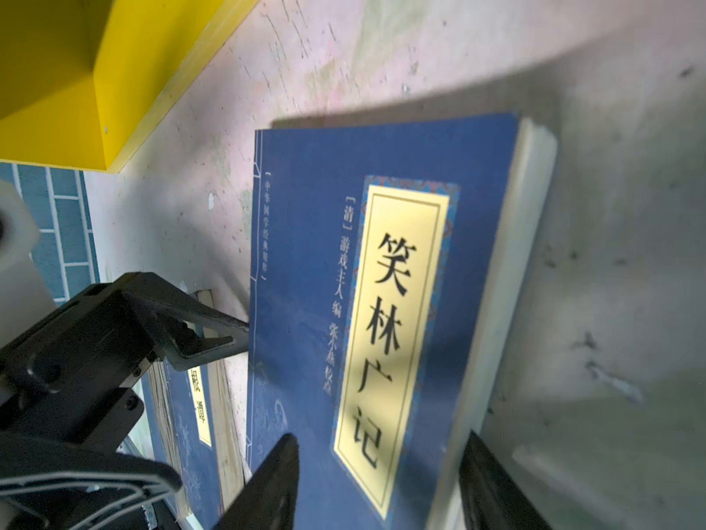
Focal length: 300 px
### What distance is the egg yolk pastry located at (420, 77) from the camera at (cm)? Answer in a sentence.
I can't see the egg yolk pastry here.

### Does this frame include the yellow label? True or false?
True

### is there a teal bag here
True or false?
False

